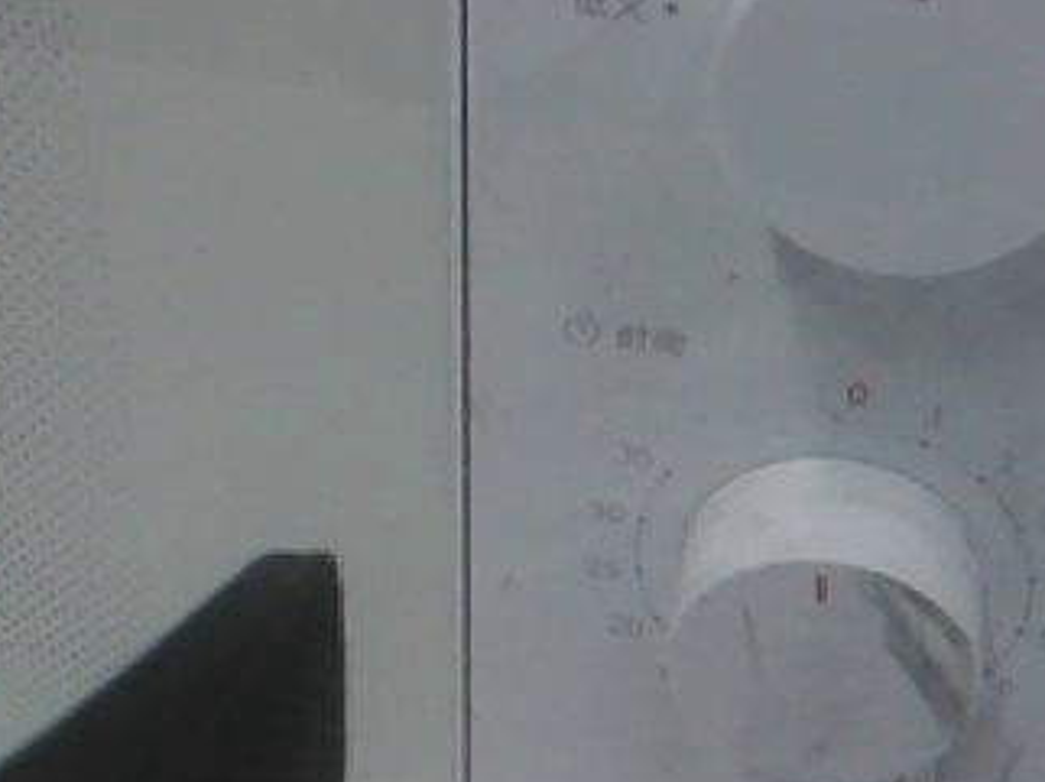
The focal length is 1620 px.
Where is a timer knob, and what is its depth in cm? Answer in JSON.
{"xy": [832, 614], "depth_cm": 18.2}
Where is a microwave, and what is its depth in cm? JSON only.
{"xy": [627, 85], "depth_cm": 17.0}
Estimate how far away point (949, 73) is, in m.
0.15
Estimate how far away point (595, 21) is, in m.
0.17
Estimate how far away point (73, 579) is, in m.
0.22
